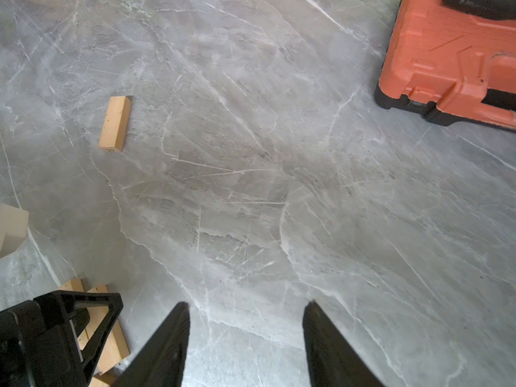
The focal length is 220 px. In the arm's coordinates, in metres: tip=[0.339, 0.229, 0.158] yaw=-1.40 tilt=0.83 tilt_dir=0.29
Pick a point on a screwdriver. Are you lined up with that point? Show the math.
Screwdriver: pixel (495, 4)
Spot straight below the gripper: (264, 292)
Gap right in the picture ≈ 0.233 m
Gap up in the picture ≈ 0.246 m
Picture right, in the arm's axes = (cos(yaw), sin(yaw)) = (cos(-1.40), sin(-1.40)) = (0.170, -0.985)
Picture up, in the arm's axes = (-sin(yaw), cos(yaw)) = (0.985, 0.170)
Move = gap right * picture right + gap up * picture up = 0.233 * (0.170, -0.985) + 0.246 * (0.985, 0.170) = (0.282, -0.188) m
Target = tip + move = (0.339, 0.229) + (0.282, -0.188) = (0.621, 0.041) m
Distance to move = sqrt(0.282^2 + (-0.188)^2) = 0.339 m
Lined up (within 0.02 m)? 0.339 >= 0.02, so no
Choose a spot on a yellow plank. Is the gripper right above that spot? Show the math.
Yellow plank: pixel (116, 119)
Spot straight below the gripper: (264, 292)
Gap right in the picture ≈ -0.194 m
Gap up in the picture ≈ 0.199 m
Picture right, in the arm's axes = (cos(yaw), sin(yaw)) = (cos(-1.40), sin(-1.40)) = (0.170, -0.985)
Picture up, in the arm's axes = (-sin(yaw), cos(yaw)) = (0.985, 0.170)
Move = gap right * picture right + gap up * picture up = -0.194 * (0.170, -0.985) + 0.199 * (0.985, 0.170) = (0.163, 0.225) m
Target = tip + move = (0.339, 0.229) + (0.163, 0.225) = (0.502, 0.454) m
Distance to move = sqrt(0.163^2 + 0.225^2) = 0.278 m
Lined up (within 0.02 m)? 0.278 >= 0.02, so no
